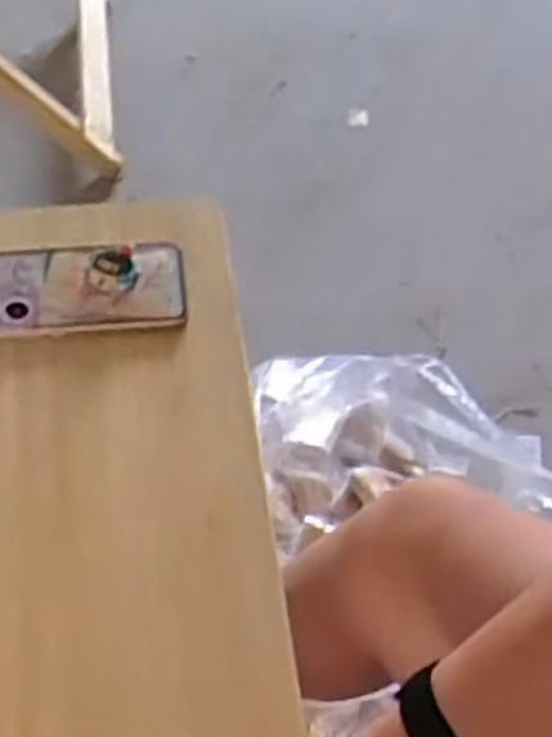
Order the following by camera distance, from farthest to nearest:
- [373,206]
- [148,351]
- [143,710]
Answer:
1. [373,206]
2. [148,351]
3. [143,710]

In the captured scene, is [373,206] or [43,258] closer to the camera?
[43,258]

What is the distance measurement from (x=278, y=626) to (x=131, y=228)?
13.51 inches

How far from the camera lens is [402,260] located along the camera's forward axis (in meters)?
2.227

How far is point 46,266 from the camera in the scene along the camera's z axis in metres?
0.733

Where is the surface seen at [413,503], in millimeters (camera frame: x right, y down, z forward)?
(87, 85, 598)

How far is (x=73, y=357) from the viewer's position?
0.698 meters

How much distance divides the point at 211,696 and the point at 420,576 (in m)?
0.150

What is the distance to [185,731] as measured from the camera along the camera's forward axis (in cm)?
56.8

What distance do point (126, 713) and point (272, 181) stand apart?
4.864ft

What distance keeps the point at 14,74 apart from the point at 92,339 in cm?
87.0

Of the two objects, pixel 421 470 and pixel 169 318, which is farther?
pixel 421 470

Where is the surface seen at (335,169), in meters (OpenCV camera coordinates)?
(0.116, -0.388, 1.957)

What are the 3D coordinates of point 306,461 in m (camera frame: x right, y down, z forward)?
(0.038, 0.116, 1.173)

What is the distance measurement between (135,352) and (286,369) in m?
0.618

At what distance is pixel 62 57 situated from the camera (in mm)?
1654

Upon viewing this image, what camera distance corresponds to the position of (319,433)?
1225mm

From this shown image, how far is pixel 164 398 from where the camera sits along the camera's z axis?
2.296 feet

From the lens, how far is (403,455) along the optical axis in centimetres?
123.3

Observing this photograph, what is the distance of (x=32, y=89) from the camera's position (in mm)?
1451

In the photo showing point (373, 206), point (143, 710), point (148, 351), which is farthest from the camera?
point (373, 206)

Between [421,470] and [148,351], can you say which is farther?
[421,470]

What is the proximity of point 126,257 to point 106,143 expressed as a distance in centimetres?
93.5
